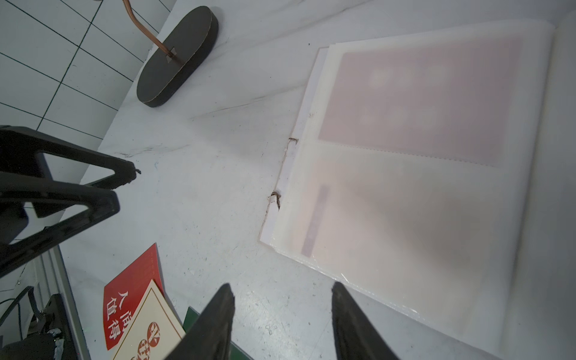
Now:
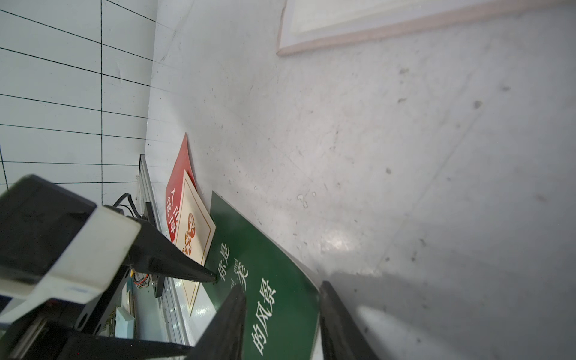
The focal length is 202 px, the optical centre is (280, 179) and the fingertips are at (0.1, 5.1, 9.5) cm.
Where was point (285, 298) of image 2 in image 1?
out of view
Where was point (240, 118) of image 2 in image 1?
[224, 261]
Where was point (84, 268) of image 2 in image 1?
out of view
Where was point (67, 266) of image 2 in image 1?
out of view
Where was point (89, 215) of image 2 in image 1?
out of view
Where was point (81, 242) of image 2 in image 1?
out of view
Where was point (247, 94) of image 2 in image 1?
[232, 249]
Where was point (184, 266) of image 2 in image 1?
out of view
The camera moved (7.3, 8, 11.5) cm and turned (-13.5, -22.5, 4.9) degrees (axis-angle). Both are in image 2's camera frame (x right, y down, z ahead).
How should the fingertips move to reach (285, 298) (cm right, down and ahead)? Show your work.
In image 1: out of view, so can't triangulate
Estimated depth ≈ 11.8 cm
Right of the camera ≈ 0.3 cm
Down from the camera ≈ 6.5 cm
Offset = (right, down, depth) - fingertips = (0.3, 6.5, 11.8) - (0.1, 5.1, 9.5) = (0.2, 1.4, 2.3) cm
Would closing now pinch that exact spot? no
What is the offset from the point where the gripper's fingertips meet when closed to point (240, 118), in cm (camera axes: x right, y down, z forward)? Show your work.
In image 1: (224, 261)
Lens distortion: small, but non-square pixels can throw off triangulation
Estimated depth ≈ 16.1 cm
Right of the camera ≈ -3.2 cm
Down from the camera ≈ -4.6 cm
Offset = (right, down, depth) - fingertips = (-3.2, -4.6, 16.1) - (0.1, 5.1, 9.5) = (-3.3, -9.7, 6.6) cm
Would closing now pinch that exact spot? no
